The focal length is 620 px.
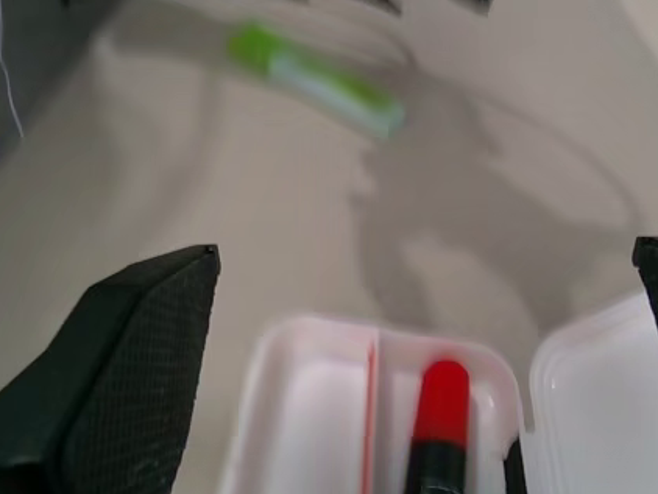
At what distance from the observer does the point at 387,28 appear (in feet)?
1.373

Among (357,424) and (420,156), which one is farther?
(420,156)

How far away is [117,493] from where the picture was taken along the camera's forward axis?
0.068 meters

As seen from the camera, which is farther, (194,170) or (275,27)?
(275,27)

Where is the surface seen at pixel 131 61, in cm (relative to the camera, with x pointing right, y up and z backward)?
(-10.6, 10.0, -33.6)

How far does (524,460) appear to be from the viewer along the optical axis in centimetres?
18.5

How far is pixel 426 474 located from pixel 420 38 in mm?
319

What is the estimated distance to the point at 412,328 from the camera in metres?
0.238

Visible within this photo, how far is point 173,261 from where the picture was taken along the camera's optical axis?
93 millimetres

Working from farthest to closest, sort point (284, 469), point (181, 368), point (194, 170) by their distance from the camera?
point (194, 170) → point (284, 469) → point (181, 368)

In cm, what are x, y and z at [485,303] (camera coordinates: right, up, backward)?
(6.5, -2.3, -25.3)

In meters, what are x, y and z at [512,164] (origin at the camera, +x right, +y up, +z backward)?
(0.100, 0.045, -0.327)

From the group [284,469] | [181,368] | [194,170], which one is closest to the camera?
[181,368]

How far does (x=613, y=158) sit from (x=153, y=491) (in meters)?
0.347

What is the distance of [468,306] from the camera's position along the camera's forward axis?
25.0cm

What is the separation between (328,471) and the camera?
19.4 centimetres

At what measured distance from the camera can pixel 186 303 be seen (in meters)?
0.089

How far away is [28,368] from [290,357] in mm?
155

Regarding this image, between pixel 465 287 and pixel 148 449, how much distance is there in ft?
0.650

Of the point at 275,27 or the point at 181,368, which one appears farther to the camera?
the point at 275,27

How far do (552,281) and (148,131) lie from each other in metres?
0.200

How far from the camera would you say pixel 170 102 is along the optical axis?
317mm

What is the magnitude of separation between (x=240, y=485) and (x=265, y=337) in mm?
49
